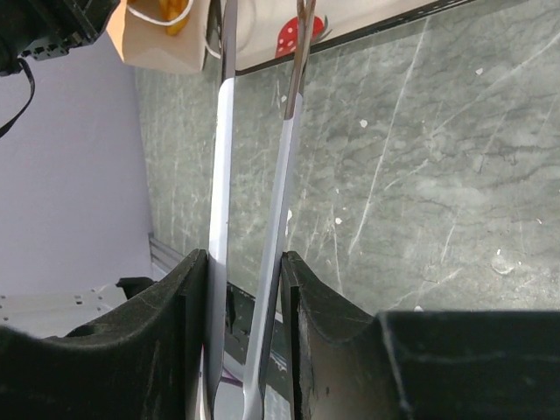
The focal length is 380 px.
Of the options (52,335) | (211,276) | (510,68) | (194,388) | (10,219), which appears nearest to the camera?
(194,388)

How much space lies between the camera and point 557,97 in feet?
0.699

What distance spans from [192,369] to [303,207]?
0.298m

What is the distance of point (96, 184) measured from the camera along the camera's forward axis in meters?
0.790

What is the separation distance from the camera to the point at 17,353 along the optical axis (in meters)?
0.039

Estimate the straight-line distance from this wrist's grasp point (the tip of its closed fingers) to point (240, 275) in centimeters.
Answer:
40.6

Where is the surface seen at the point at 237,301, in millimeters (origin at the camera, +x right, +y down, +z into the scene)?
(-63, 135, 558)

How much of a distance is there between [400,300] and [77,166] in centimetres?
70.1

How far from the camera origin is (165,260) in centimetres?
80.8

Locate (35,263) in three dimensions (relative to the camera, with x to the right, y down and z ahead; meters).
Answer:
(-0.496, 0.109, 0.740)

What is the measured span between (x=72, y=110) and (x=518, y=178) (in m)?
0.782

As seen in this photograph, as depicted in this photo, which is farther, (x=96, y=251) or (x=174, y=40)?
(x=96, y=251)

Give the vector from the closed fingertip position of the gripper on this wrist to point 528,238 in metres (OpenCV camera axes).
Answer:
(0.164, -0.001, 0.087)

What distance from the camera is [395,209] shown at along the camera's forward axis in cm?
31.1

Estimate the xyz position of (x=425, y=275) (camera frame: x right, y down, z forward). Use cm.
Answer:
(11.2, 5.0, 29.9)

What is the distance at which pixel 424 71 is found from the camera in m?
0.271

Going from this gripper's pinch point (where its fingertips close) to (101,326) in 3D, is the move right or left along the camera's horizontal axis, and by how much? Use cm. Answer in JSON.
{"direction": "left", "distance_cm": 2.2}

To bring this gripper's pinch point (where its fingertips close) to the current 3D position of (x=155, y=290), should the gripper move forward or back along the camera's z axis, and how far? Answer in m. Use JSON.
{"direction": "back", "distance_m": 0.049}

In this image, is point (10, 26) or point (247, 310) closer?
point (10, 26)

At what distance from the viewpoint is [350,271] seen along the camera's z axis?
1.193ft

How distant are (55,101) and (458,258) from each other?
0.769m

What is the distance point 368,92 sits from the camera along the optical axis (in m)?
0.313

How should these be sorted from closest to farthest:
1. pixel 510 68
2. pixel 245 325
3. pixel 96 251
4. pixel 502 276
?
pixel 510 68 → pixel 502 276 → pixel 245 325 → pixel 96 251

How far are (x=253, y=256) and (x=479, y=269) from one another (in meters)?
0.299

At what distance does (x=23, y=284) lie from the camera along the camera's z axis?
731 mm

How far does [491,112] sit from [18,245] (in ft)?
2.672

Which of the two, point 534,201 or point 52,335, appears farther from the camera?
point 52,335
